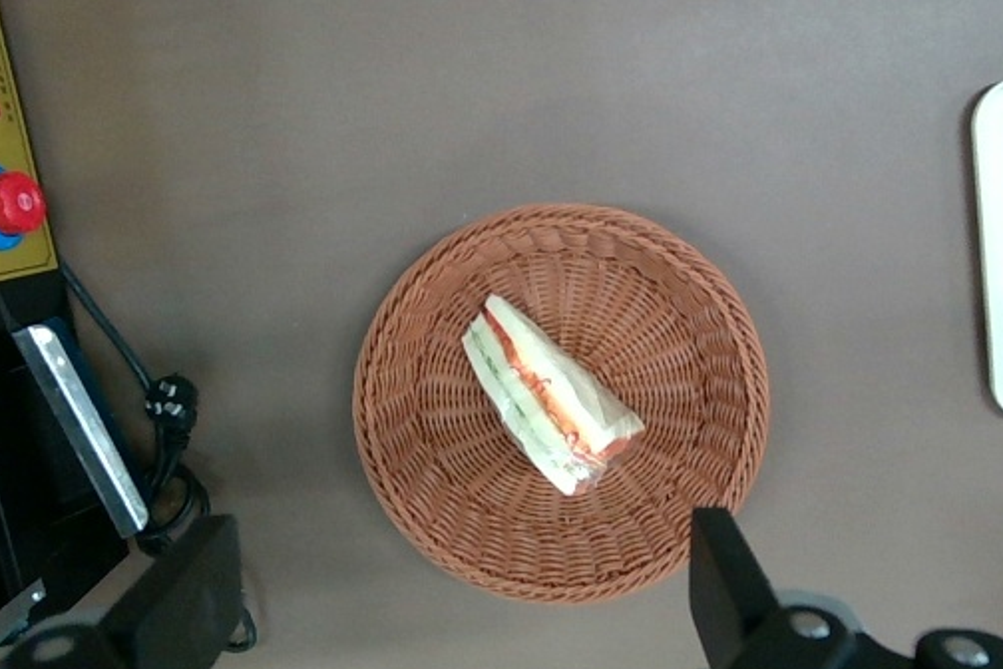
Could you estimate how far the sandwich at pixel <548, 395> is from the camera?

The sandwich at pixel <548, 395> sits about 49.6 cm away.

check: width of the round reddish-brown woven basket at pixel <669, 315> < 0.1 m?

no

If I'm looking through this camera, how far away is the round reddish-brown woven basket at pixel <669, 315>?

Looks like 57.7 cm.

